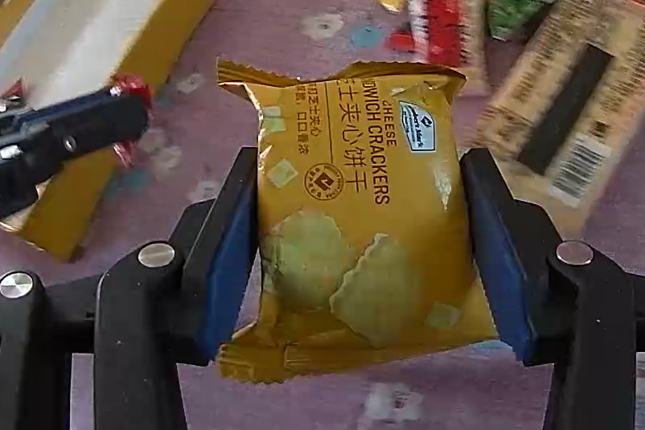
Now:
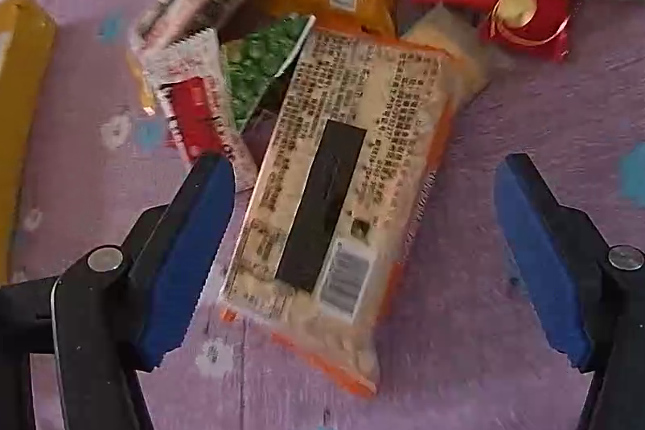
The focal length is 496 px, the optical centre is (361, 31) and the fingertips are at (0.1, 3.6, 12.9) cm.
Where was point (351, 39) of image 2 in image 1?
out of view
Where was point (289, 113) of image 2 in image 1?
[549, 30]
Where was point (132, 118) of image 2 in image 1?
[346, 18]
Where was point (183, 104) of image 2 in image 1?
[438, 7]
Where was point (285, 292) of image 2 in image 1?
[518, 172]
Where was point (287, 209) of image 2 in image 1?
[535, 104]
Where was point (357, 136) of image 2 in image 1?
[605, 61]
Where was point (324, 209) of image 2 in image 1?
[565, 111]
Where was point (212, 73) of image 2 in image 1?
out of view
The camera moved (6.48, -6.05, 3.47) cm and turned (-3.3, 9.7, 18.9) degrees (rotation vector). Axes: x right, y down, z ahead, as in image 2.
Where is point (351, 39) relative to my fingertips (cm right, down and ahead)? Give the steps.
Match in image 1: out of view, so can't triangulate
Estimated depth ~ 17.4 cm
Right of the camera = (x - centre x) * depth / focal length = (351 - 361) * 17.4 / 496 = -0.4 cm
Down from the camera = (y - centre y) * depth / focal length = (39 - 31) * 17.4 / 496 = 0.3 cm
Offset = (right, down, depth) - fingertips = (-0.4, 0.3, 17.4) - (0.1, 3.6, 12.9) = (-0.5, -3.3, 4.5) cm
Between the fingers? no
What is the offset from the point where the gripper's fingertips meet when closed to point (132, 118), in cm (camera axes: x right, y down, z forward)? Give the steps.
Match in image 1: (346, 18)
Lens distortion: too large to triangulate
Estimated depth ~ 25.0 cm
Right of the camera ~ -12.6 cm
Down from the camera ~ 4.8 cm
Offset = (right, down, depth) - fingertips = (-12.6, 4.8, 25.0) - (0.1, 3.6, 12.9) = (-12.7, 1.2, 12.1) cm
Between the fingers? no
